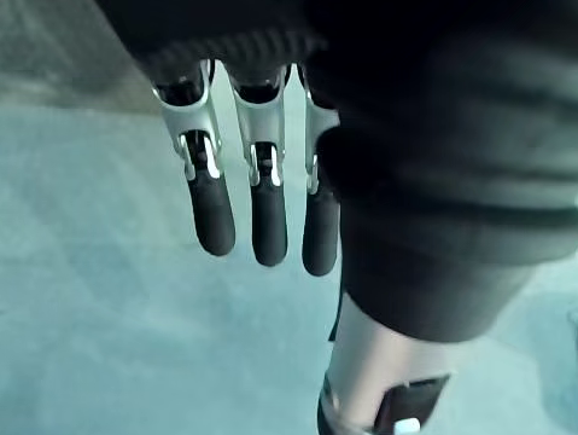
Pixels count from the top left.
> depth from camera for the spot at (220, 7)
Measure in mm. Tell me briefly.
66 millimeters, roughly.
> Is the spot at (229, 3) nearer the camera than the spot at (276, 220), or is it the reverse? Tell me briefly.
Looks like the spot at (229, 3).
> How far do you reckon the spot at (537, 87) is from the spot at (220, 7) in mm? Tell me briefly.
They're about 54 millimeters apart.
